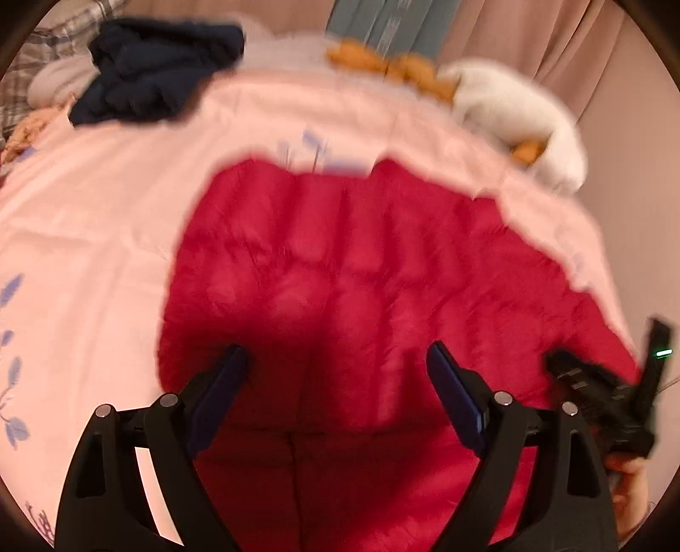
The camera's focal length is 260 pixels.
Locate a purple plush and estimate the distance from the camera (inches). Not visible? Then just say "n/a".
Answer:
n/a
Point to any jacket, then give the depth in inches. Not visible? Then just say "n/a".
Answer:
(361, 263), 6.8 inches
